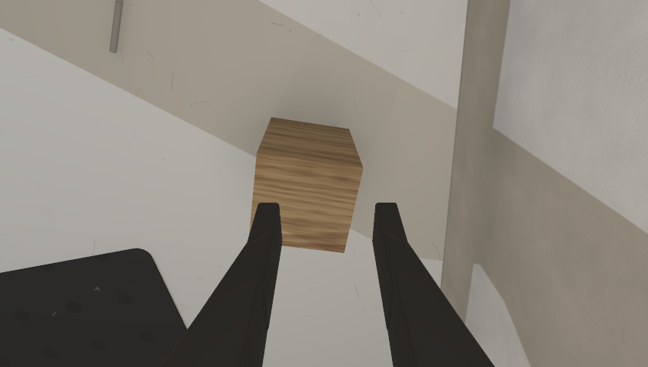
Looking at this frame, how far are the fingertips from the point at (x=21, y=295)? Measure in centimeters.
24.6
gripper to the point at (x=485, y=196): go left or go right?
right
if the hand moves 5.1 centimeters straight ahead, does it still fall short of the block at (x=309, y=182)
no
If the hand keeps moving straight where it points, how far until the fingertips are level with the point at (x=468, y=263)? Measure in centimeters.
10.5
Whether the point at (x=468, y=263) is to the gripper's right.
yes
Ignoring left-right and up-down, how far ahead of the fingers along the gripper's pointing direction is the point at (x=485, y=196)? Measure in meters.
0.101
